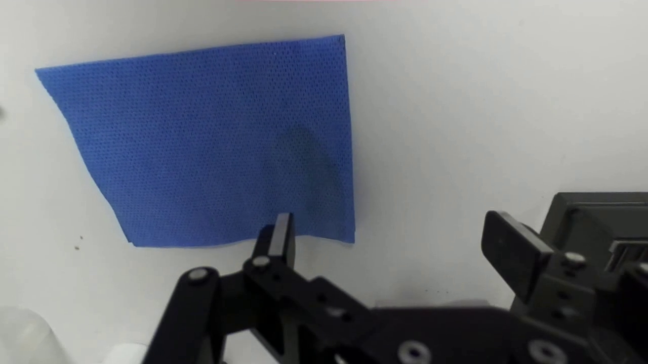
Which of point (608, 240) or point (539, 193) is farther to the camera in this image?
point (539, 193)

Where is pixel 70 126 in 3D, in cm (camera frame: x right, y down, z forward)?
(-21.6, -4.8, 30.2)

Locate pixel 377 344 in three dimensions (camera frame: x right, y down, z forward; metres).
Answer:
(0.012, 0.035, 0.074)

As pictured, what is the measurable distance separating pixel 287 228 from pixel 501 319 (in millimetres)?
82

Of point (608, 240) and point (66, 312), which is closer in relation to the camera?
point (608, 240)

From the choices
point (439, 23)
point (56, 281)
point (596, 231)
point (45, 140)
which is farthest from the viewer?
point (56, 281)

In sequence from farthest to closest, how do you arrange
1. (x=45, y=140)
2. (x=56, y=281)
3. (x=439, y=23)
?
1. (x=56, y=281)
2. (x=45, y=140)
3. (x=439, y=23)

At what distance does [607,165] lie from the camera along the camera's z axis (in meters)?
0.322

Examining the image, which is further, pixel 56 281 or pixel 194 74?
pixel 56 281

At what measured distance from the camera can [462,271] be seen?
15.45 inches

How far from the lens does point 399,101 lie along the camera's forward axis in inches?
11.58

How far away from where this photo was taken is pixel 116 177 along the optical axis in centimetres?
32.6

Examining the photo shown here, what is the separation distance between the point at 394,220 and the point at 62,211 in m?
0.343

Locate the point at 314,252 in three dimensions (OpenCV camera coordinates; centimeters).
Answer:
(-0.5, 7.8, 38.1)

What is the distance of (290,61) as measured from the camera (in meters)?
0.270

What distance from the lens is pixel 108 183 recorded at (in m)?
0.329

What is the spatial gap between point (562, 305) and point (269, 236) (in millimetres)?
95

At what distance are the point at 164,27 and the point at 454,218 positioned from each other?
31.5cm

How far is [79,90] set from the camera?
0.284 m

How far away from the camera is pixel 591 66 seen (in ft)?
0.913

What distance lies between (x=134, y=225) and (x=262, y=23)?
24.4cm

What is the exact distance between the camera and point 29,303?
430 mm

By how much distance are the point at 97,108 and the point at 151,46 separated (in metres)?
0.074
